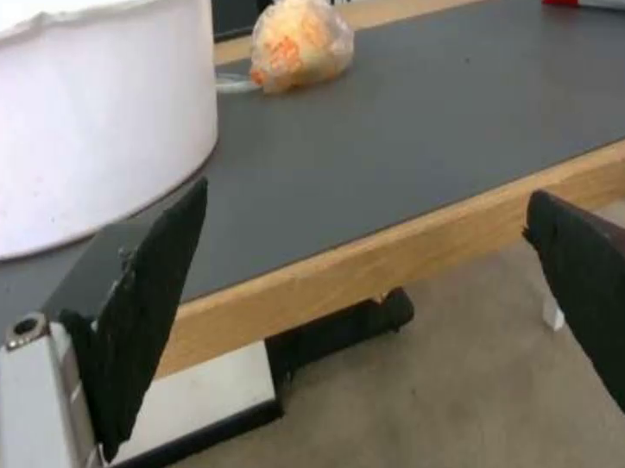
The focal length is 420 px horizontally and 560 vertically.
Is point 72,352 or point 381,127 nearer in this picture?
point 72,352

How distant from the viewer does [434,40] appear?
0.46 meters

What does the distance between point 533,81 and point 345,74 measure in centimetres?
17.6

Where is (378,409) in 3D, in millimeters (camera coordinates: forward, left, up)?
(1111, -175, -346)

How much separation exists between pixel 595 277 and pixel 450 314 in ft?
4.17

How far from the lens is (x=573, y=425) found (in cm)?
98.2

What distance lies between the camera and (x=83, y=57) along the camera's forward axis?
0.695 ft

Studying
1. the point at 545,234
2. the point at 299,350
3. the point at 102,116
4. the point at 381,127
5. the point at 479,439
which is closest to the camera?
the point at 545,234

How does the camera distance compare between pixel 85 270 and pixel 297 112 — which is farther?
pixel 297 112

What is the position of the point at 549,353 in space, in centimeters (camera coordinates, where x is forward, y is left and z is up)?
(113.1, -65.4, -24.8)

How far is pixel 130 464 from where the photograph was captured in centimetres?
108.0

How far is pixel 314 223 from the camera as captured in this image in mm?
229

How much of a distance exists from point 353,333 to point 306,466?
325mm

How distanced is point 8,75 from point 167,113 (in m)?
0.08

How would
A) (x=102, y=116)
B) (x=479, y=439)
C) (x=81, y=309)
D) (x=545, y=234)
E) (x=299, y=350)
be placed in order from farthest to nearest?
(x=299, y=350)
(x=479, y=439)
(x=102, y=116)
(x=545, y=234)
(x=81, y=309)

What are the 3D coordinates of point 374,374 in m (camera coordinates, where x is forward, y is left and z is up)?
(1.194, -0.176, -0.297)

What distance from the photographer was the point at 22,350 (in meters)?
0.08

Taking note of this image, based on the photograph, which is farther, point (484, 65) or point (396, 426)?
point (396, 426)

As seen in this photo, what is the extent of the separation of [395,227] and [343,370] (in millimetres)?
1047

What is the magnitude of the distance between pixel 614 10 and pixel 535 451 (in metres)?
0.79

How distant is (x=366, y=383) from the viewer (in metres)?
1.18

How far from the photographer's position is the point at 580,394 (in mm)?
1033

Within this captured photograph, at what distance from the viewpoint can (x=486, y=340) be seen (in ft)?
3.94
